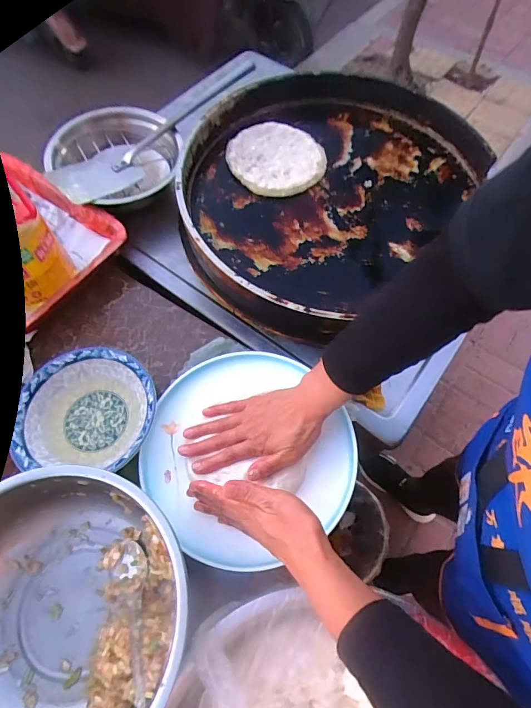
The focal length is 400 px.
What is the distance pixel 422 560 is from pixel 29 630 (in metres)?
0.91

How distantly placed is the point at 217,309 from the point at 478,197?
418mm

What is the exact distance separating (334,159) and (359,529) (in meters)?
0.79

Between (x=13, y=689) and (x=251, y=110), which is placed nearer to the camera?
(x=13, y=689)

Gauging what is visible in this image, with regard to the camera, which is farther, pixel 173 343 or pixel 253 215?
pixel 253 215

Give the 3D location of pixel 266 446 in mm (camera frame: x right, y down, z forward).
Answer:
(2, 108, 465)

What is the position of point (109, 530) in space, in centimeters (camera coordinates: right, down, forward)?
(-18.5, 21.0, 47.3)

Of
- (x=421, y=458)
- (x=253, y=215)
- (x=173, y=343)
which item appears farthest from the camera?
(x=421, y=458)

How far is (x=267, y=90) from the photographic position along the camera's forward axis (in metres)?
0.78

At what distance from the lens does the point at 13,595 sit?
0.45 m

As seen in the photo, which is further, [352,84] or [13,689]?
[352,84]

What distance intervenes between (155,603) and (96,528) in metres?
0.11

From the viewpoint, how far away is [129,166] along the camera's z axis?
705 millimetres

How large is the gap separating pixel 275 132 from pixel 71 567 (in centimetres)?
77.9

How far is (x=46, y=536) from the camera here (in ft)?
1.53

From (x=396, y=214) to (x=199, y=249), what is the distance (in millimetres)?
359

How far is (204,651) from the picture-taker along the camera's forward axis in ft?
1.23

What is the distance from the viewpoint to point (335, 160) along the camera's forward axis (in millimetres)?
753

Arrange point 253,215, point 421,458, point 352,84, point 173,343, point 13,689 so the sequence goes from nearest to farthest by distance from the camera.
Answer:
point 13,689
point 173,343
point 253,215
point 352,84
point 421,458

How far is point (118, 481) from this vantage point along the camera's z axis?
15.88 inches

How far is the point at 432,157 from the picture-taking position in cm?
77.0

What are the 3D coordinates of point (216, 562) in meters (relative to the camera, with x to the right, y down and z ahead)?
(-0.053, 0.223, 0.426)

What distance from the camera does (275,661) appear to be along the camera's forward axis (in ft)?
1.35
